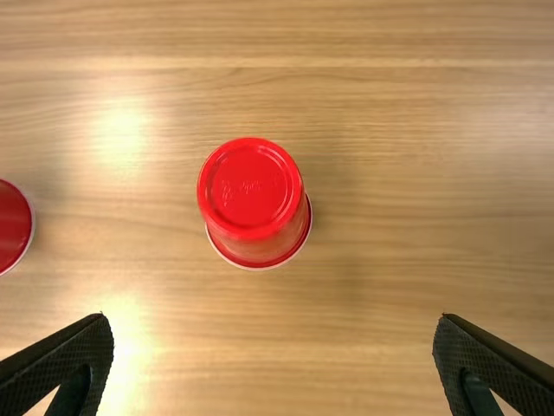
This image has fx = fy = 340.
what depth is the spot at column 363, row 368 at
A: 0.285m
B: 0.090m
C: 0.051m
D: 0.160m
A
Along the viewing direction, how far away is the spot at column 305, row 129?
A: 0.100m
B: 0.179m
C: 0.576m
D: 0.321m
D
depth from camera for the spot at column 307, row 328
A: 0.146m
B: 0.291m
B
